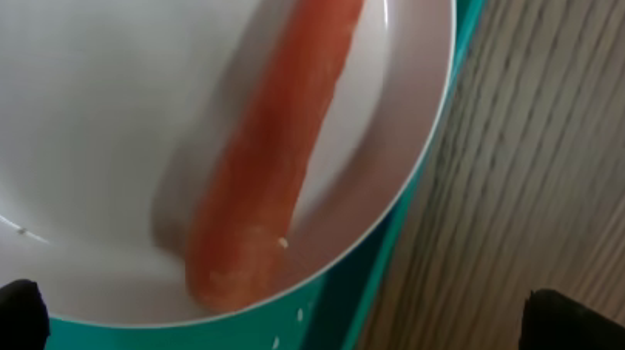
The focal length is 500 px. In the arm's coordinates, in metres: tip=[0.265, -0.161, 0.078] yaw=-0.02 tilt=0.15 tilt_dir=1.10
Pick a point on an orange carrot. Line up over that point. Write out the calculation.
Orange carrot: pixel (244, 213)
Spot straight below the gripper: (268, 172)
Error right in the picture ≈ -0.008 m
Error up in the picture ≈ -0.010 m
Picture right, in the arm's axes = (cos(yaw), sin(yaw)) = (cos(-0.02), sin(-0.02)) = (1.000, -0.020)
Picture up, in the arm's axes = (-sin(yaw), cos(yaw)) = (0.020, 1.000)
Move = error right · picture right + error up · picture up = -0.008 · (1.000, -0.020) + (-0.010) · (0.020, 1.000) = (-0.008, -0.010) m
New position = tip + move = (0.265, -0.161) + (-0.008, -0.010) = (0.257, -0.171) m
Length of the move = √((-0.008)² + (-0.010)²) = 0.013 m
Lined up before moving (within 0.02 m)? 0.013 < 0.02, so yes
